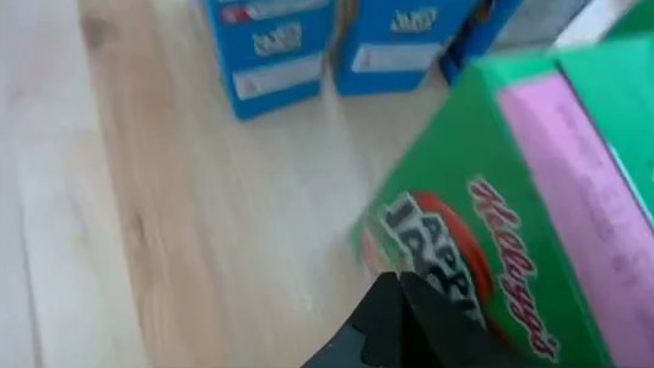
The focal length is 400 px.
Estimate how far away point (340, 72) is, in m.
0.18
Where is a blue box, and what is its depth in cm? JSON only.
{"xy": [271, 32], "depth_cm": 13.1}
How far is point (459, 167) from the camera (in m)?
0.08
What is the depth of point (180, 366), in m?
0.19
